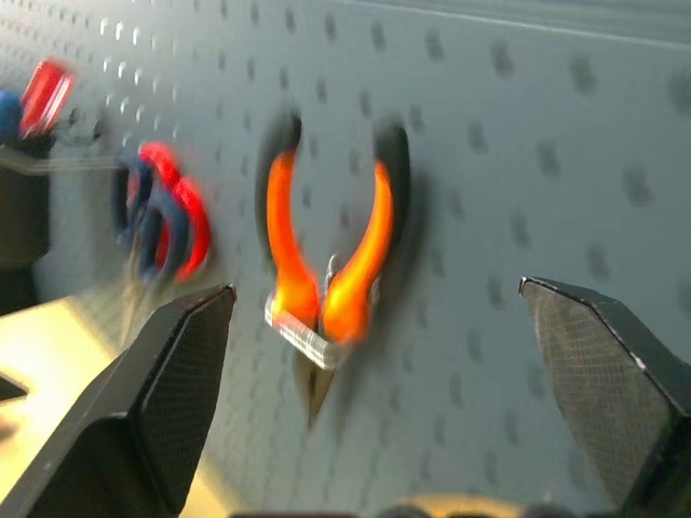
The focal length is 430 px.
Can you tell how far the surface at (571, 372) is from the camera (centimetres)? Roughly 8.4 cm
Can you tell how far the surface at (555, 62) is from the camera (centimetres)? Roughly 12.2 cm
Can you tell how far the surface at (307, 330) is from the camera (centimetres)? Roughly 17.8 cm
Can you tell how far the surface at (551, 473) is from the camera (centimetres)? Roughly 15.4 cm
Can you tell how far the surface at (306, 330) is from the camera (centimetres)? Roughly 17.8 cm
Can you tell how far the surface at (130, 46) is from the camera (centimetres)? Roughly 26.5 cm
